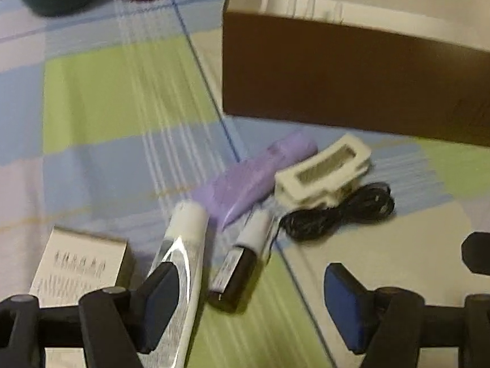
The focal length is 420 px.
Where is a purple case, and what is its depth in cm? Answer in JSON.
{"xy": [257, 177], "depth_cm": 34.2}
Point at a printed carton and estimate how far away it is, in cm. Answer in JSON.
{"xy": [82, 262], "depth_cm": 26.6}
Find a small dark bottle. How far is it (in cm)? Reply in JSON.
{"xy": [238, 262], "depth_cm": 29.1}
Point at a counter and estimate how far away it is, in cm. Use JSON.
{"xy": [82, 91], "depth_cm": 41.2}
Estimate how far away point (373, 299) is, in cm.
10.9
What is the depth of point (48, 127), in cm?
38.1
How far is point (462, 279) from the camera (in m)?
0.310
